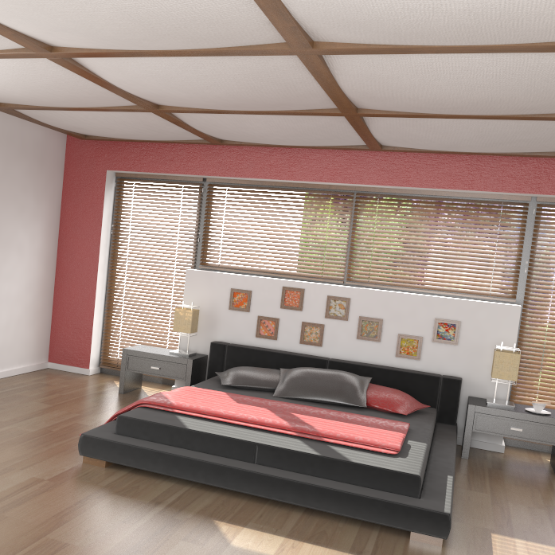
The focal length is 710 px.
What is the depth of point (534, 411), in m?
5.350
